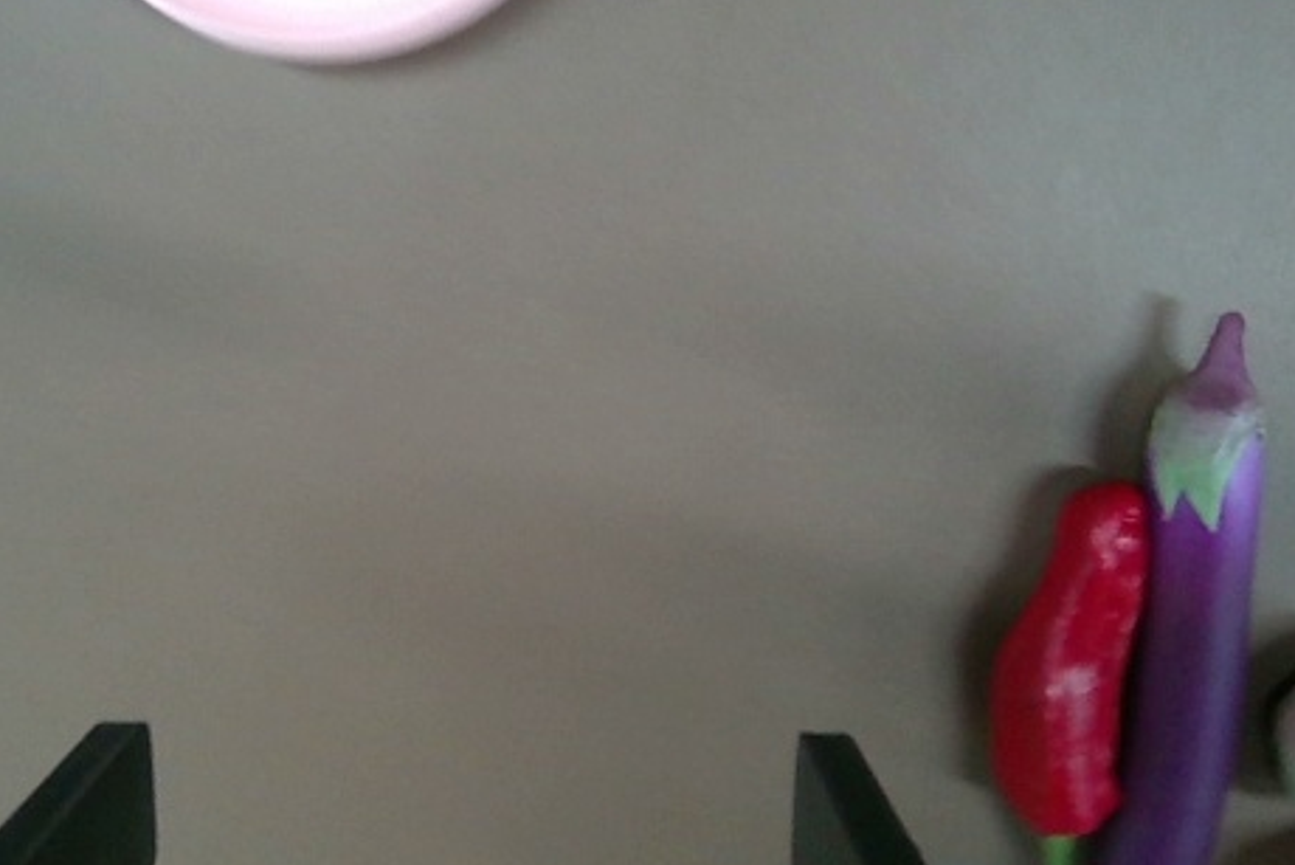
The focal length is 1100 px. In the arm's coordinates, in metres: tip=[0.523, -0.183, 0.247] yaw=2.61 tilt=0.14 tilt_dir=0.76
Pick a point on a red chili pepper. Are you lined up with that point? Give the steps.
Red chili pepper: pixel (1062, 657)
Spot straight below the gripper: (540, 404)
Error right in the picture ≈ 0.186 m
Error up in the picture ≈ -0.090 m
Picture right, in the arm's axes = (cos(yaw), sin(yaw)) = (cos(2.61), sin(2.61)) = (-0.862, 0.507)
Picture up, in the arm's axes = (-sin(yaw), cos(yaw)) = (-0.507, -0.862)
Move = error right × picture right + error up × picture up = 0.186 × (-0.862, 0.507) + (-0.090) × (-0.507, -0.862) = (-0.115, 0.172) m
New position = tip + move = (0.523, -0.183) + (-0.115, 0.172) = (0.408, -0.011) m
Length of the move = √((-0.115)² + 0.172²) = 0.207 m
Lined up (within 0.02 m)? 0.207 ≥ 0.02, so no
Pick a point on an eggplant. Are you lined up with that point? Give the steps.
Eggplant: pixel (1206, 440)
Spot straight below the gripper: (540, 404)
Error right in the picture ≈ 0.225 m
Error up in the picture ≈ -0.007 m
Picture right, in the arm's axes = (cos(yaw), sin(yaw)) = (cos(2.61), sin(2.61)) = (-0.862, 0.507)
Picture up, in the arm's axes = (-sin(yaw), cos(yaw)) = (-0.507, -0.862)
Move = error right × picture right + error up × picture up = 0.225 × (-0.862, 0.507) + (-0.007) × (-0.507, -0.862) = (-0.190, 0.120) m
New position = tip + move = (0.523, -0.183) + (-0.190, 0.120) = (0.333, -0.063) m
Length of the move = √((-0.190)² + 0.120²) = 0.225 m
Lined up (within 0.02 m)? 0.225 ≥ 0.02, so no
